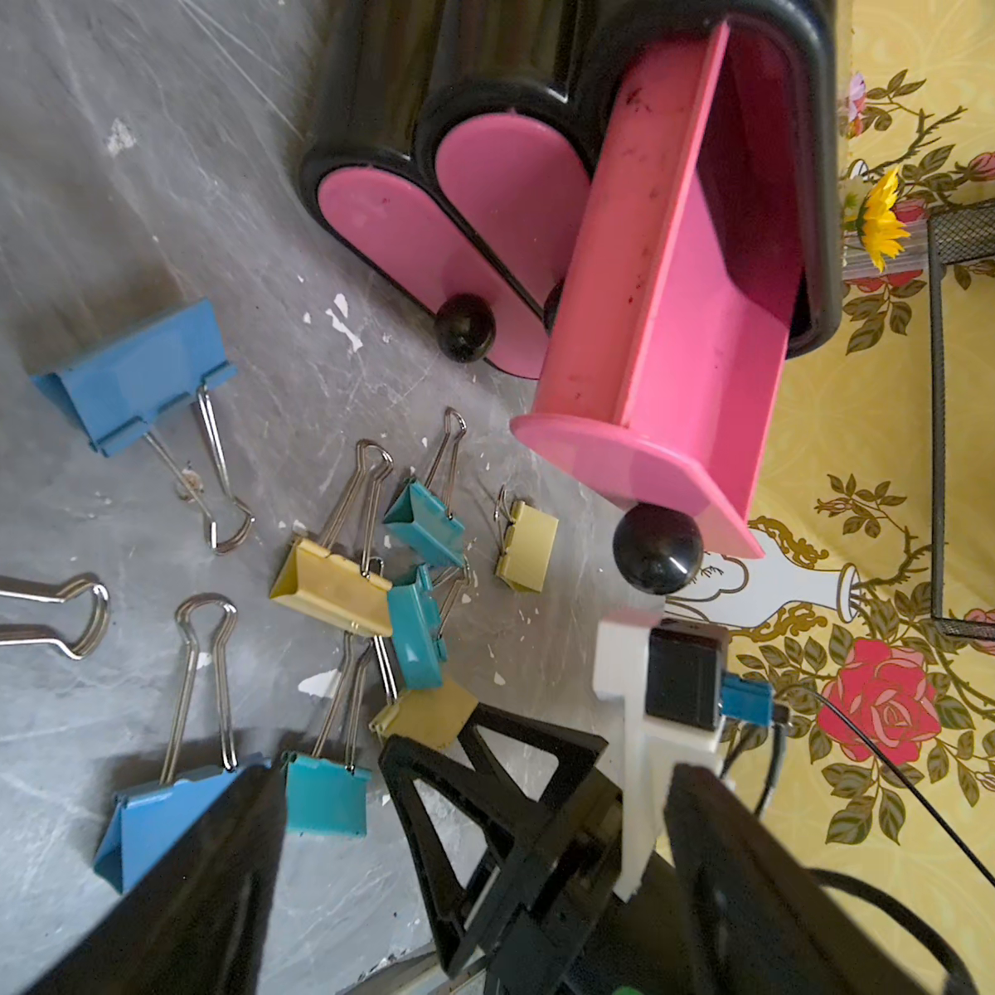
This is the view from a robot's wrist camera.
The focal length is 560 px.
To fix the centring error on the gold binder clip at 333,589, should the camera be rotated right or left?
left
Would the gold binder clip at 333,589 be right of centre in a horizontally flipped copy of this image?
yes
